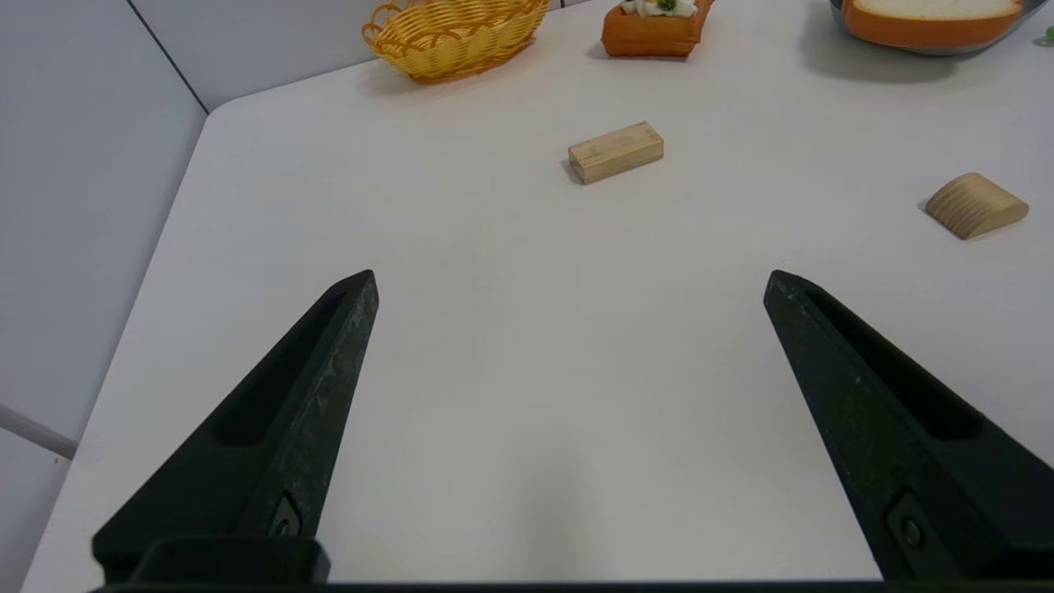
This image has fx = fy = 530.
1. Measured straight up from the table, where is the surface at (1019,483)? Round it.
It's 16 centimetres up.
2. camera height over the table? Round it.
It's 23 centimetres up.
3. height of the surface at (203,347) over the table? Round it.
It's 0 centimetres up.
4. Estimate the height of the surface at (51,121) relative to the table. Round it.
Its height is 10 centimetres.
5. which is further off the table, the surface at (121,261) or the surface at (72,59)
The surface at (72,59) is higher.
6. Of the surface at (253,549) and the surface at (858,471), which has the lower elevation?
It's the surface at (858,471).
